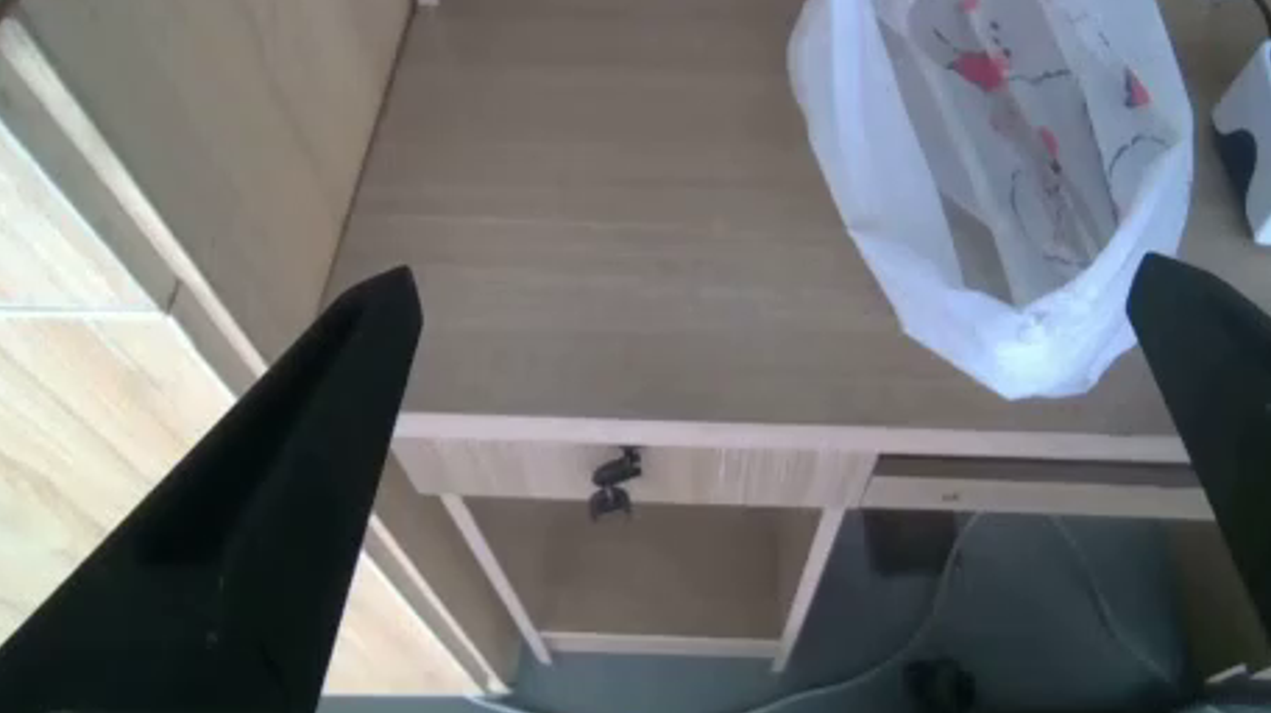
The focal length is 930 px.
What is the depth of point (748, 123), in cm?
59.8
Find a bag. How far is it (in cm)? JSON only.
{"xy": [985, 76], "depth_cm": 60.1}
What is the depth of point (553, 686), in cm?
108.6
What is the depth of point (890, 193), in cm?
46.3
